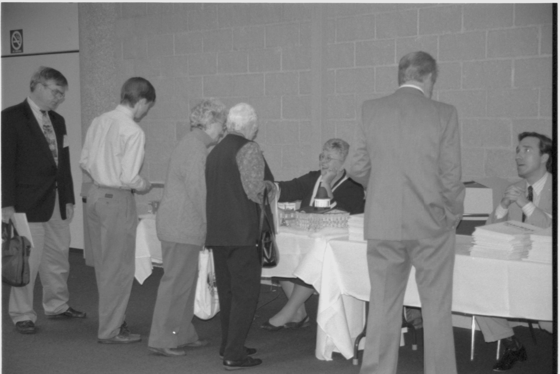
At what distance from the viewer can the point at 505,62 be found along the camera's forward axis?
386 cm

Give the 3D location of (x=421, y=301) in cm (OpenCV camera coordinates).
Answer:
(55, 44, 246)

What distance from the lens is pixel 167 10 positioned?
541cm

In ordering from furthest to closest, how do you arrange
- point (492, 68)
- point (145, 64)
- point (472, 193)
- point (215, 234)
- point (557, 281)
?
1. point (145, 64)
2. point (492, 68)
3. point (472, 193)
4. point (215, 234)
5. point (557, 281)

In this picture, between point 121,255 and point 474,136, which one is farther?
point 474,136

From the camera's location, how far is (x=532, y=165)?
3.02 m

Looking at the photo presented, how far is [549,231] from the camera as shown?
2441 millimetres

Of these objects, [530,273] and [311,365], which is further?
[311,365]

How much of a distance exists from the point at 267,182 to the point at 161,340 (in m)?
0.97

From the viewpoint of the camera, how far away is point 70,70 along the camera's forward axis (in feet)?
19.8

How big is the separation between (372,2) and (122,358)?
2.09 metres

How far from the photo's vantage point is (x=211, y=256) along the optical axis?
3234 mm

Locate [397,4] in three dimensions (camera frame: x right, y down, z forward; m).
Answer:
(0.79, -1.23, 4.25)

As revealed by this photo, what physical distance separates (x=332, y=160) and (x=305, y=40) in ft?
4.57

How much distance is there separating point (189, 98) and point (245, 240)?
2879 mm

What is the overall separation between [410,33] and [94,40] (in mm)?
3064

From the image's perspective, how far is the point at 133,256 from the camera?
3.34 metres

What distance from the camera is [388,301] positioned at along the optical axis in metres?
2.47

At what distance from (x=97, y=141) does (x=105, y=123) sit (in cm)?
10

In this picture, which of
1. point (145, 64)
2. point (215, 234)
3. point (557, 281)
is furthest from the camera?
point (145, 64)

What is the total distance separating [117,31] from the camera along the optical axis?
576 cm

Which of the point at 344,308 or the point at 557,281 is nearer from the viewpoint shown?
the point at 557,281

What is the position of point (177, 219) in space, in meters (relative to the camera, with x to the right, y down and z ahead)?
(-0.48, 0.15, 2.94)
